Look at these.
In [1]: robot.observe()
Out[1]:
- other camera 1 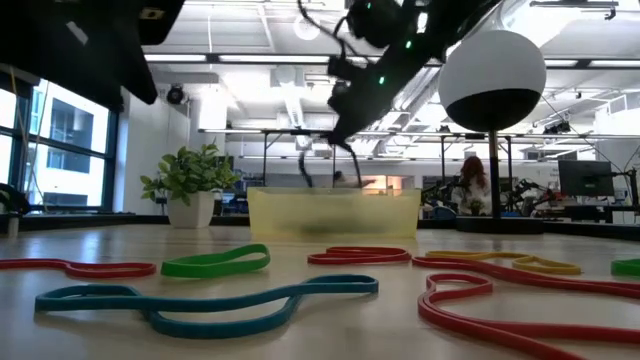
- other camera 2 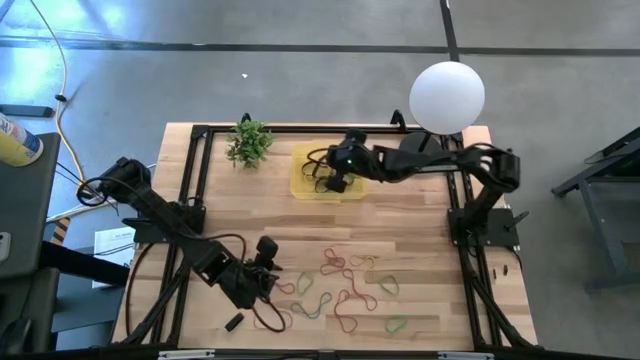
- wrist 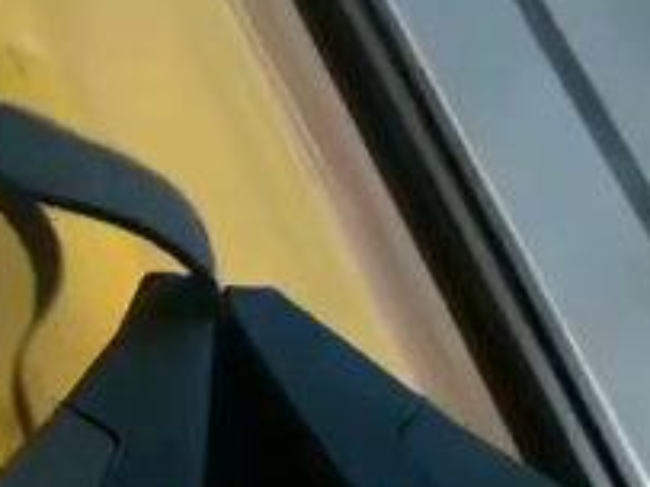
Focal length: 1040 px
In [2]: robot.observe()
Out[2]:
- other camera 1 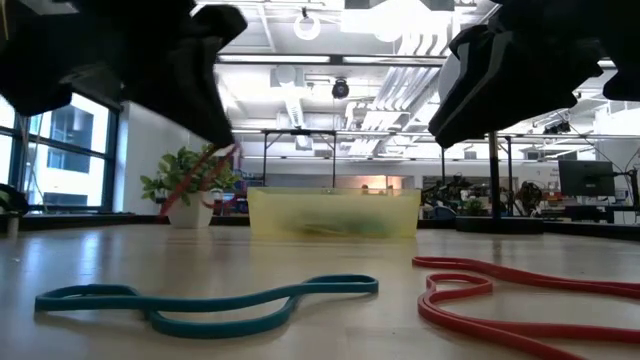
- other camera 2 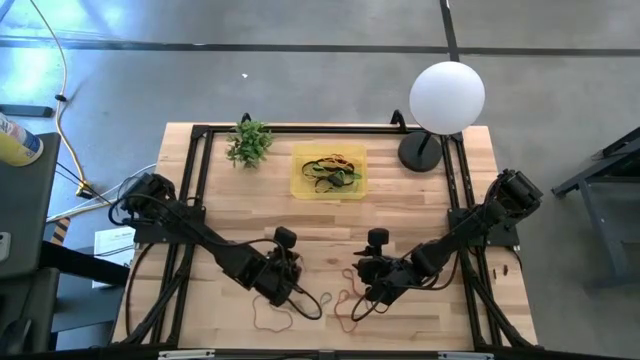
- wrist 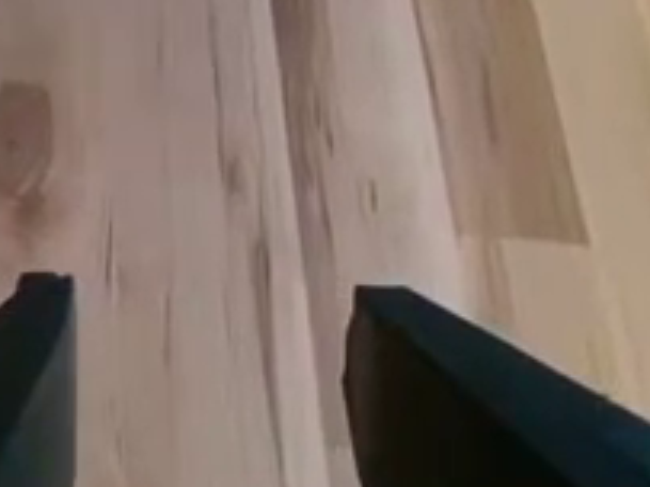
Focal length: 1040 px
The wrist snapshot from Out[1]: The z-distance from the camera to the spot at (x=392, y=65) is 34.0cm.
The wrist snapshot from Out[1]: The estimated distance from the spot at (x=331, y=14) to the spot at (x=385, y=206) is 6.7cm.
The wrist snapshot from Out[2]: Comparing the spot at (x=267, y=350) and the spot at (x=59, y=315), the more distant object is the spot at (x=267, y=350).
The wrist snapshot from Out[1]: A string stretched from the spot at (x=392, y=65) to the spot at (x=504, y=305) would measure 8.3cm.
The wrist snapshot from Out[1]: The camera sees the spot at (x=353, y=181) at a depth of 32.9cm.
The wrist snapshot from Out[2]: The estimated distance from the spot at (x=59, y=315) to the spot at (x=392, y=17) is 19.3cm.
